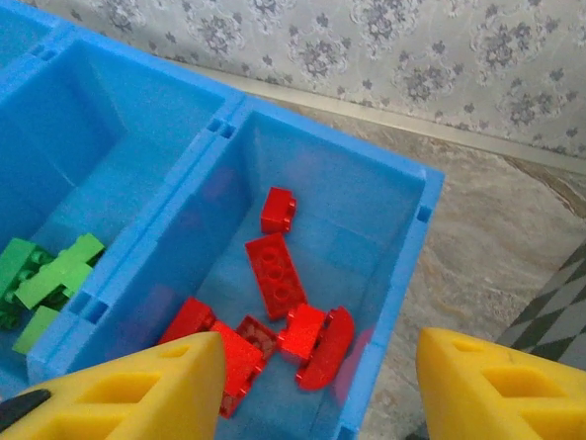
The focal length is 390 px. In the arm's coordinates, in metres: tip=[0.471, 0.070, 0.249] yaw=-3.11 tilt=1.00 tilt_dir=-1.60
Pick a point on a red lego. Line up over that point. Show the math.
Red lego: pixel (273, 267)
Spot straight below the gripper: (295, 409)
Gap right in the picture ≈ -0.020 m
Gap up in the picture ≈ 0.101 m
Picture right, in the arm's axes = (cos(yaw), sin(yaw)) = (cos(-3.11), sin(-3.11)) = (-1.000, -0.032)
Picture up, in the arm's axes = (-sin(yaw), cos(yaw)) = (0.032, -1.000)
Move = gap right × picture right + gap up × picture up = -0.020 × (-1.000, -0.032) + 0.101 × (0.032, -1.000) = (0.023, -0.100) m
Goal = tip + move = (0.471, 0.070) + (0.023, -0.100) = (0.494, -0.030) m
Distance to move = √(0.023² + (-0.100)²) = 0.103 m
Lined up already (within 0.02 m)? 0.103 ≥ 0.02, so no
